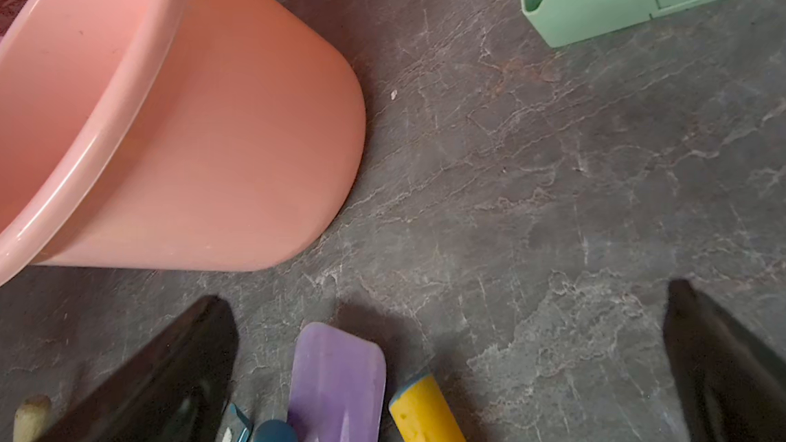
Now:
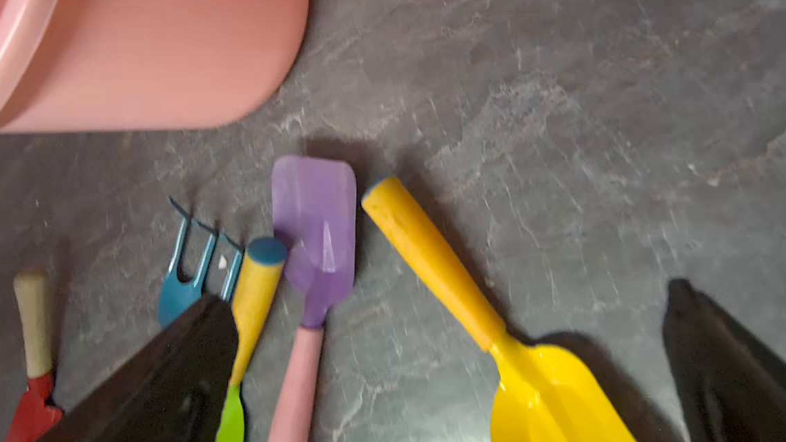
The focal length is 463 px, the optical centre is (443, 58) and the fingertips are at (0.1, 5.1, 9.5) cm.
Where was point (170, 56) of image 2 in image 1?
[216, 198]
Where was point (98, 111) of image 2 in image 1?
[138, 247]
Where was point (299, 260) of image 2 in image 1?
out of view
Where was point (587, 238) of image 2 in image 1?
out of view
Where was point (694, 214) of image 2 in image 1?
out of view
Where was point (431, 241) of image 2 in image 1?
out of view
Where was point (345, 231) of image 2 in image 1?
[366, 433]
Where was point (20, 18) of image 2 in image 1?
[84, 157]
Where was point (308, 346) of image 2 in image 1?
out of view
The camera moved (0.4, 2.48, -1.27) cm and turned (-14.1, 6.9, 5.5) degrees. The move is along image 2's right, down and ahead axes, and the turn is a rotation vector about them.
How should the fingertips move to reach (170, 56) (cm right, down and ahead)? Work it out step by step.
In image 1: (216, 198)
Lens distortion: small, but non-square pixels can throw off triangulation
Depth ≈ 25.1 cm
Right of the camera = (x − centre x) × depth ÷ focal length = (170 − 443) × 25.1 ÷ 463 = -14.8 cm
Down from the camera = (y − centre y) × depth ÷ focal length = (56 − 58) × 25.1 ÷ 463 = -0.1 cm
From the fingertips = (right, down, depth) − fingertips = (-14.8, -0.1, 25.1) − (0.1, 5.1, 9.5) = (-14.9, -5.2, 15.6) cm
If I closed now, would that point be between the fingertips? no
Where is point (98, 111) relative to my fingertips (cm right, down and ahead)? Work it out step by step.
In image 1: (138, 247)
Lens distortion: small, but non-square pixels can throw off triangulation
Depth ≈ 24.5 cm
Right of the camera = (x − centre x) × depth ÷ focal length = (98 − 443) × 24.5 ÷ 463 = -18.3 cm
Down from the camera = (y − centre y) × depth ÷ focal length = (111 − 58) × 24.5 ÷ 463 = 2.8 cm
From the fingertips = (right, down, depth) − fingertips = (-18.3, 2.8, 24.5) − (0.1, 5.1, 9.5) = (-18.4, -2.3, 15.0) cm
If I closed now, would that point be between the fingertips? no
